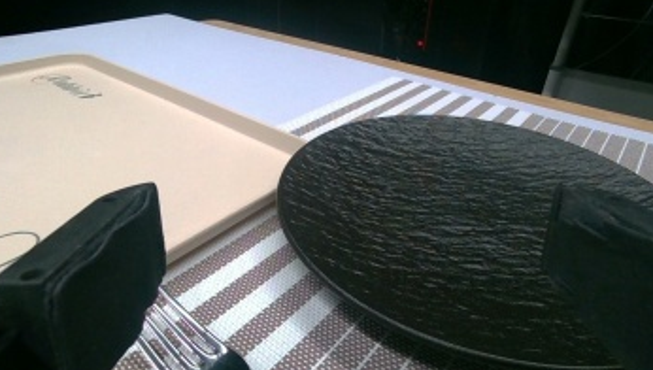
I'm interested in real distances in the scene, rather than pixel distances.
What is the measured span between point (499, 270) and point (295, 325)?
9.6 centimetres

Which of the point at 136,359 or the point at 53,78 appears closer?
the point at 136,359

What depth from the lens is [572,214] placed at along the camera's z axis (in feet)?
0.266

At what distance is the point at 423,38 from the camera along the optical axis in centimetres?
178.6

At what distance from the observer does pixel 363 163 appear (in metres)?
0.262

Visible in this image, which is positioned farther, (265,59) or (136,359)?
(265,59)

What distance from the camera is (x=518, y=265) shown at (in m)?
0.196

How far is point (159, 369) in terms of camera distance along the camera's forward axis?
0.153 meters

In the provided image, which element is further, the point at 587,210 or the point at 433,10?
the point at 433,10

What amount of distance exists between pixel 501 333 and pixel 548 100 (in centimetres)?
35.9

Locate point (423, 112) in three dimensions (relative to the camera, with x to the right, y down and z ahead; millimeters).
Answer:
(89, -67, 377)

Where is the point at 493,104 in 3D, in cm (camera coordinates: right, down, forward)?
(16.2, -7.8, 40.1)

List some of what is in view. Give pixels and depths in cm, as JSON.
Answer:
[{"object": "plate", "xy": [442, 229], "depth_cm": 21.7}, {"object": "fork", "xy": [193, 350], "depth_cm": 16.0}]

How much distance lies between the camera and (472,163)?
27.4cm

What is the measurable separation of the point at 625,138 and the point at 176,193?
0.360m

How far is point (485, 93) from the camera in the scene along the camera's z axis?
43.2 cm

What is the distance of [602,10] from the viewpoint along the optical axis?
4.502ft

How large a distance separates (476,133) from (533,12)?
58.06 inches
